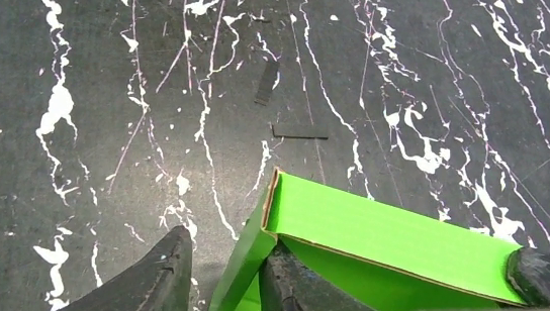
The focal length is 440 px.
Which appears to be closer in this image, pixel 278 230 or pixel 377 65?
pixel 278 230

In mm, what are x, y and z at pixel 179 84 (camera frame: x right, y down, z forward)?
(-49, -36, 221)

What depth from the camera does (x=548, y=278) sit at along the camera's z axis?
0.395ft

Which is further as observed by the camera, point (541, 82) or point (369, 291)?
point (541, 82)

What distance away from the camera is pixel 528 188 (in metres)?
0.256

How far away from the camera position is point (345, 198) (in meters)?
0.124

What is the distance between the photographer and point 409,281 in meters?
0.120

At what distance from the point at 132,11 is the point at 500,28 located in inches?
9.55

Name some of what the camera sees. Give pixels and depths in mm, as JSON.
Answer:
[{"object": "box", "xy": [385, 234], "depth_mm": 121}]

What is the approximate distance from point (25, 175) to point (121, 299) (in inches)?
4.82

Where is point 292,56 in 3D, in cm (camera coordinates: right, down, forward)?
(0.9, -5.5, 25.1)

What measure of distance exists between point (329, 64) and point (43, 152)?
158mm

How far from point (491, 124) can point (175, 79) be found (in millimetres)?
185

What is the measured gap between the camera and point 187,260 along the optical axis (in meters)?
0.150

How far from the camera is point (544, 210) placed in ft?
0.825

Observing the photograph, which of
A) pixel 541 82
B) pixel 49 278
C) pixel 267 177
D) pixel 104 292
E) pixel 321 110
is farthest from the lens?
pixel 541 82

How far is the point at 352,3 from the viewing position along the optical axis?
0.286 m

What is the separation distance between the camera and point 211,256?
18.4 cm
